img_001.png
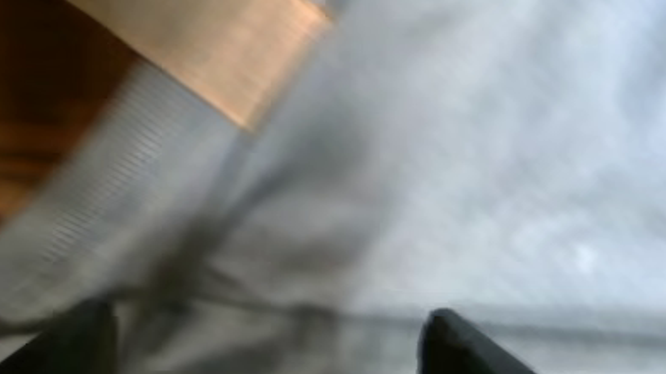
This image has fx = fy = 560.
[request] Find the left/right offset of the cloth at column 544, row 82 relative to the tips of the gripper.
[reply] 6.2 cm right.
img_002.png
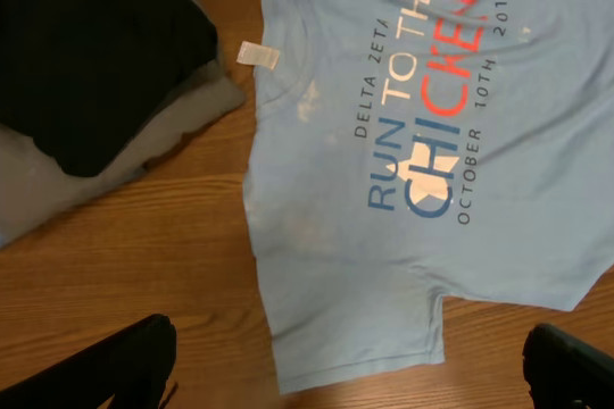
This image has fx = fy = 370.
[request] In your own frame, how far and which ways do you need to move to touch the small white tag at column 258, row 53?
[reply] 11.0 cm left, then 4.2 cm up, then 39.2 cm forward.
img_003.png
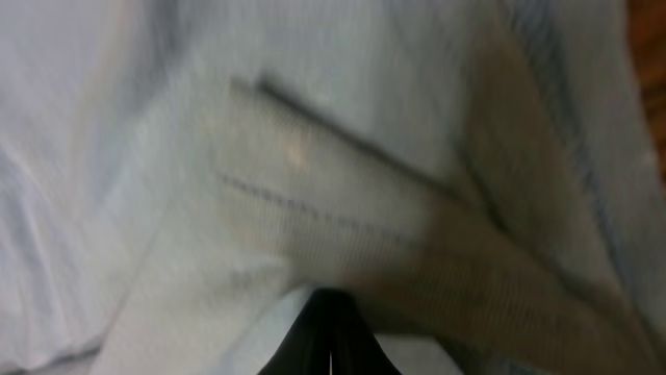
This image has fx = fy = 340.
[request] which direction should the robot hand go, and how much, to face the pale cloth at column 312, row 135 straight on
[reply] 0.4 cm left, then 4.8 cm up.
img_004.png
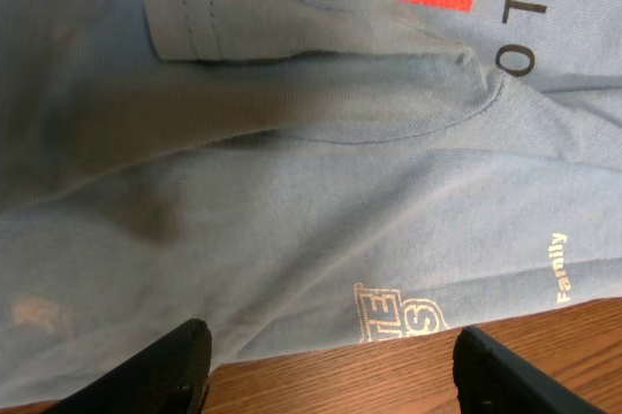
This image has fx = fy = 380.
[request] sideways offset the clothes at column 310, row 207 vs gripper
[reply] 0.8 cm left.
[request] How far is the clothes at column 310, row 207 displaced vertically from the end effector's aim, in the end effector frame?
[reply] 1.4 cm up.
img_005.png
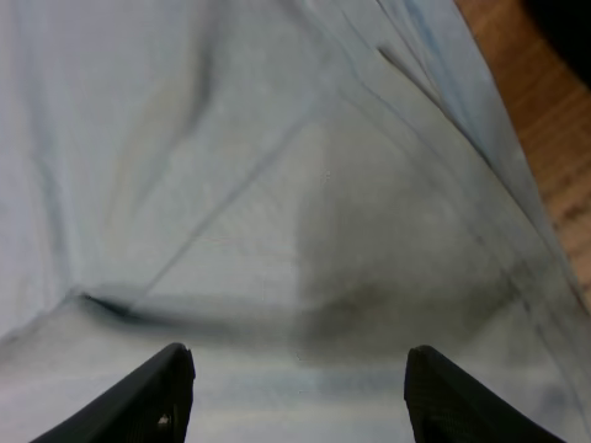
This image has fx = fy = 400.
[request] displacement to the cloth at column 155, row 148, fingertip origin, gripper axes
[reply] 5.6 cm left, then 3.2 cm up, then 8.1 cm forward.
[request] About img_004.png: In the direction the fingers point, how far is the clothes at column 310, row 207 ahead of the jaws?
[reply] 4.8 cm.
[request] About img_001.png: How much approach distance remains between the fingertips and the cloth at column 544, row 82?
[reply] 4.6 cm.
